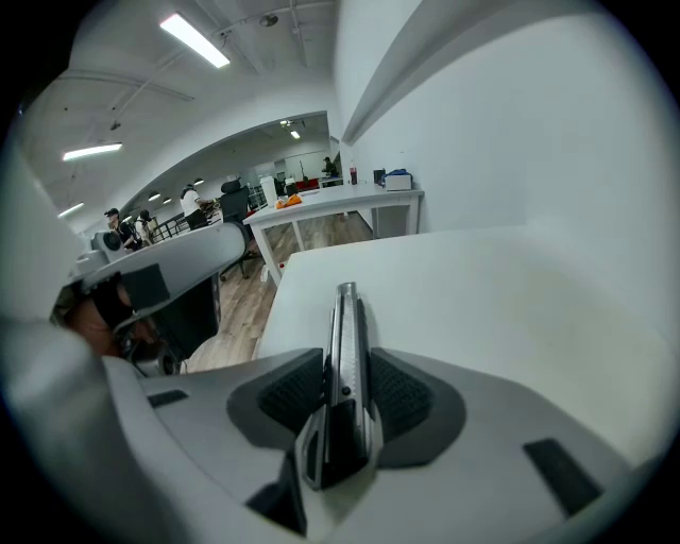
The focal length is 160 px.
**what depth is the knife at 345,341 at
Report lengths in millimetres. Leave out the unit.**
111

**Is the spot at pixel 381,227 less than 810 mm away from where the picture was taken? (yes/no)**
no

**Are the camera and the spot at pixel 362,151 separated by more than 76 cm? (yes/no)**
yes

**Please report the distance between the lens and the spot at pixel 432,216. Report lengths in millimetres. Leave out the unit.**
738

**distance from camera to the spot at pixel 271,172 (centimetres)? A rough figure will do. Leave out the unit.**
420

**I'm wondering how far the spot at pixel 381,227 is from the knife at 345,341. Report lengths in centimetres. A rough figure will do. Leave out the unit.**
173

